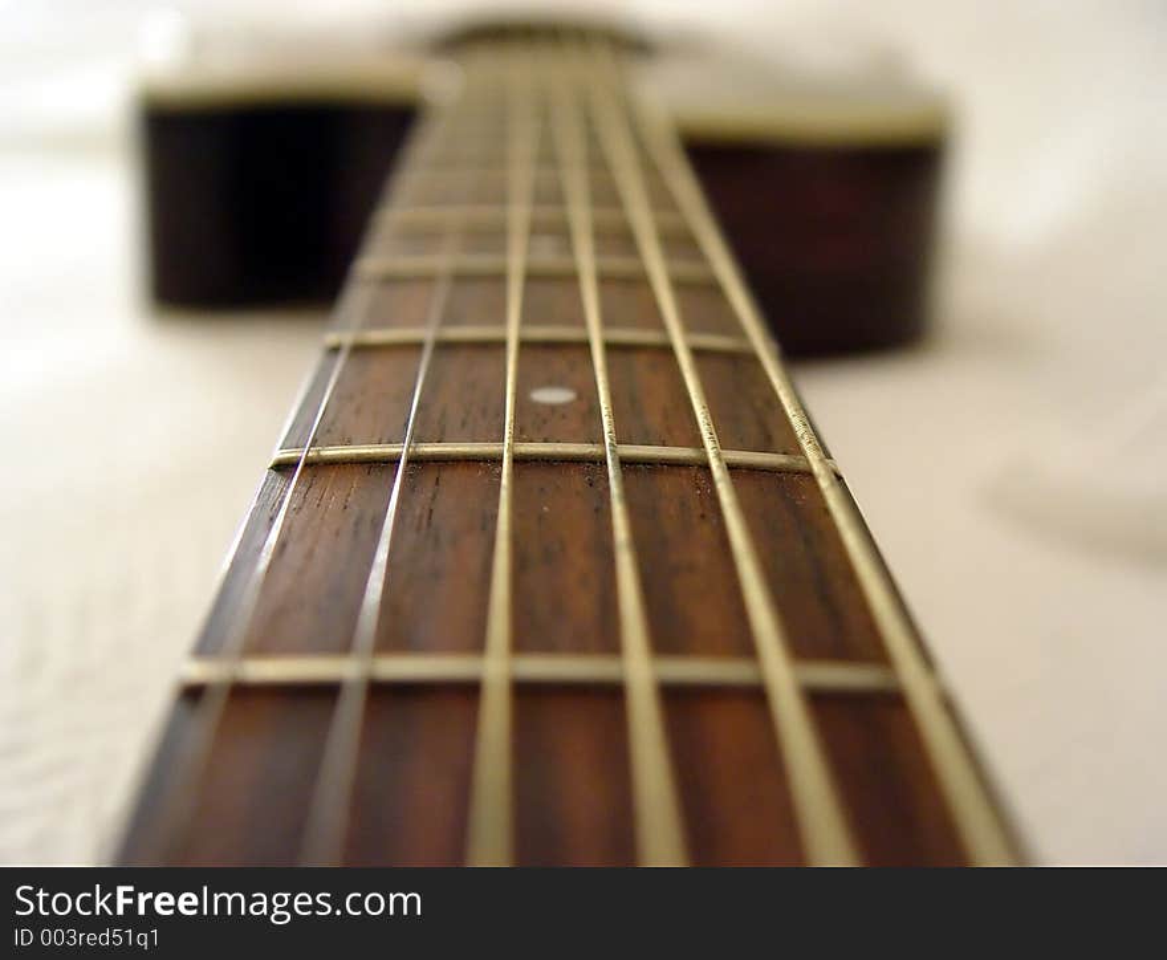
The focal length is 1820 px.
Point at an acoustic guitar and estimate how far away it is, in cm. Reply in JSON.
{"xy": [556, 471], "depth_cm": 22.0}
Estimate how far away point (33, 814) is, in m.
0.27
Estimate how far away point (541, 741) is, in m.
0.18
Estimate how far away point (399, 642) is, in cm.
18.8
